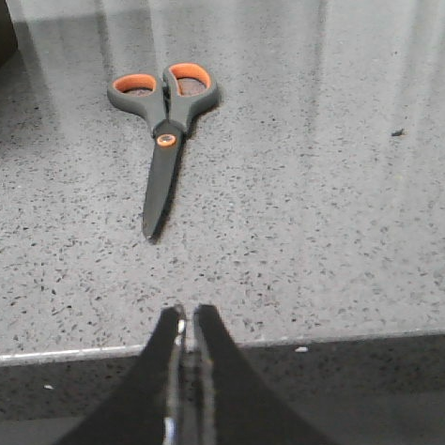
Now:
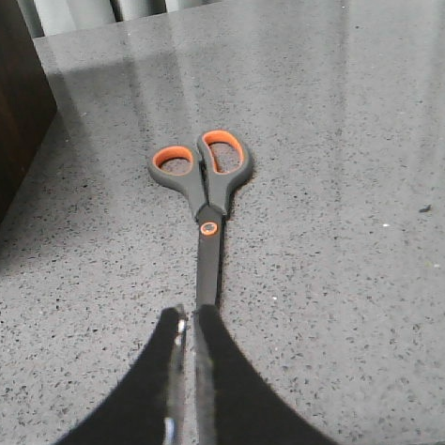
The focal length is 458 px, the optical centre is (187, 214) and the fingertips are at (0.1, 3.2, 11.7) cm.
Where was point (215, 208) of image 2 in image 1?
[175, 125]
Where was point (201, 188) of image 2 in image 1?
[162, 107]
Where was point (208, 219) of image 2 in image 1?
[167, 132]
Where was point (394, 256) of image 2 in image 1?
[363, 171]
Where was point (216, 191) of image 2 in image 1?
[178, 109]
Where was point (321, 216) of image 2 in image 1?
[288, 137]
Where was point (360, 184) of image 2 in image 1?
[330, 113]
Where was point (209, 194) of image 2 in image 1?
[170, 112]
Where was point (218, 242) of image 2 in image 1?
[175, 155]
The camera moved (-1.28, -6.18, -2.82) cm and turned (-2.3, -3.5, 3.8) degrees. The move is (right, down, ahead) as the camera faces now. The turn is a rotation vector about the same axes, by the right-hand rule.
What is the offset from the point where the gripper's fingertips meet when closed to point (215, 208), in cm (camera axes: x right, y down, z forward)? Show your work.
In image 1: (175, 125)
Lens distortion: small
With the camera's turn undone = (175, 125) rotated by (2.3, 3.5, -3.8) degrees = (196, 106)
Disparity in y = 106 - 208 = -102 px
Pixels from centre = 106 - 214 = -108 px
Depth = (focal length * move down - pixels from centre * move ahead) / disparity = (458 * (-6.18) - (-108) * (-2.82)) / (-102) = (-2830.44 - 304.56) / (-102) = -3135 / (-102) = 30.7 cm
Right of the camera = (x - centre x) * depth / focal length = (215 - 187) * 30.7 / 458 = 1.9 cm
Down from the camera = (y - centre y) * depth / focal length = (208 - 214) * 30.7 / 458 = -0.4 cm
Offset = (right, down, depth) - fingertips = (1.9, -0.4, 30.7) - (0.1, 3.2, 11.7) = (1.8, -3.6, 19.0) cm
Is that point where the fingertips would close? no
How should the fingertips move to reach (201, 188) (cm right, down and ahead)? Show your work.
In image 1: (162, 107)
Lens distortion: small
With the camera's turn undone = (162, 107) rotated by (2.3, 3.5, -3.8) degrees = (182, 89)
Disparity in y = 89 - 188 = -99 px
Pixels from centre = 89 - 214 = -125 px
Depth = (focal length * move down - pixels from centre * move ahead) / disparity = (458 * (-6.18) - (-125) * (-2.82)) / (-99) = (-2830.44 - 352.5) / (-99) = -3182.94 / (-99) = 32.2 cm
Right of the camera = (x - centre x) * depth / focal length = (201 - 187) * 32.2 / 458 = 1.0 cm
Down from the camera = (y - centre y) * depth / focal length = (188 - 214) * 32.2 / 458 = -1.8 cm
Offset = (right, down, depth) - fingertips = (1.0, -1.8, 32.2) - (0.1, 3.2, 11.7) = (0.9, -5.0, 20.5) cm
Is that point where the fingertips would close? no
